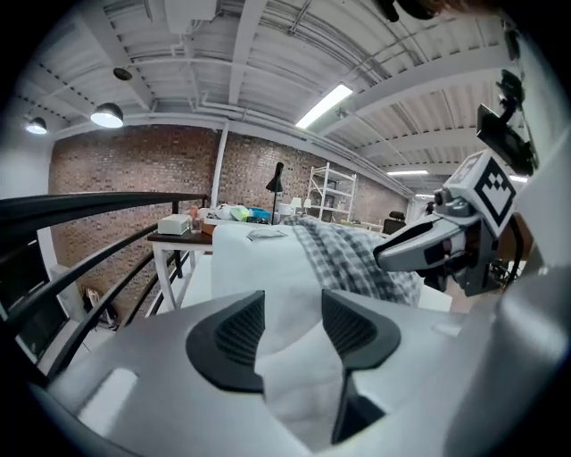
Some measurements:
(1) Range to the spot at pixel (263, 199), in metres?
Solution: roughly 2.949 m
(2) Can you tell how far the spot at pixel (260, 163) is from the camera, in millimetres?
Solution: roughly 2770 mm
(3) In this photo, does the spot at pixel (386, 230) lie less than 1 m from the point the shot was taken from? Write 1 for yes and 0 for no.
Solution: 0
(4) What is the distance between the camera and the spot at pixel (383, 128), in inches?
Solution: roughly 86.5 in
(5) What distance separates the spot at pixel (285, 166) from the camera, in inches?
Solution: roughly 118.1 in
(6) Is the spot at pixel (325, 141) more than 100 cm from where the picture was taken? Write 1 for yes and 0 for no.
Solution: 1
